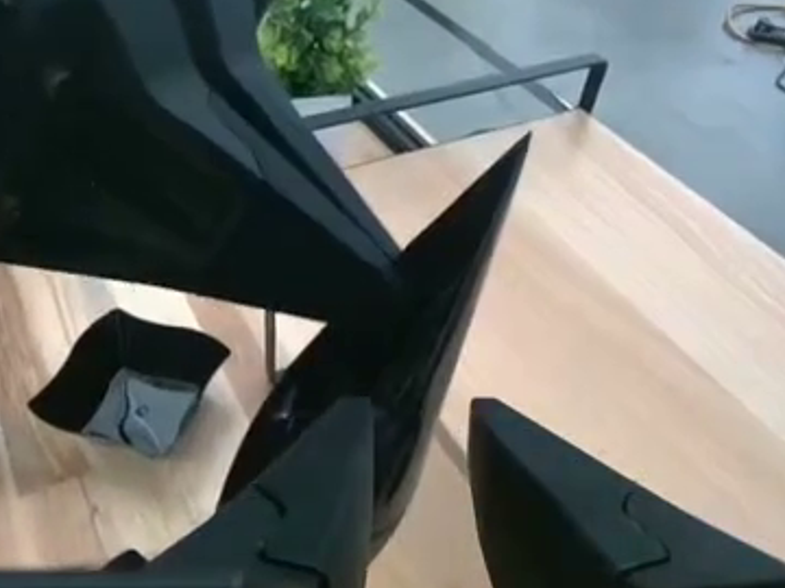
In the end effector frame, the vertical misalignment between the approach axis and the black plate at x=445, y=290 is 18 millimeters up.
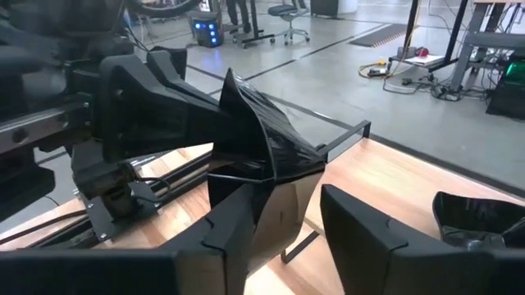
In the end effector frame, the vertical misalignment between the approach axis and the glossy black mini plate at x=267, y=140 is 18 millimeters up.
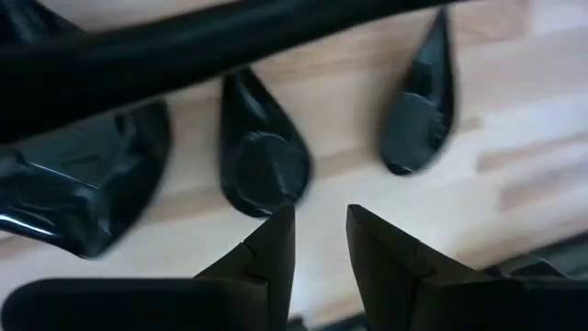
In the end effector frame, the vertical misalignment between the approach axis and the teardrop plate at x=262, y=165 is 2 millimeters up.
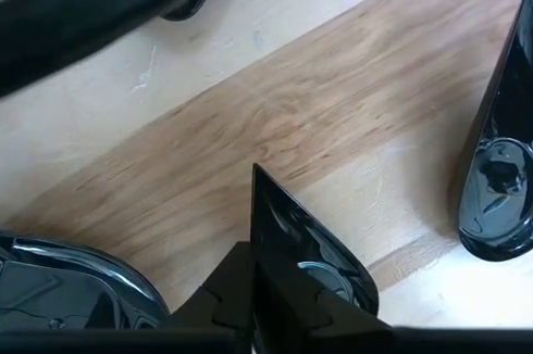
In the end effector frame, the vertical misalignment between the approach axis and the pointed plate at x=312, y=261 is 6 millimeters down.
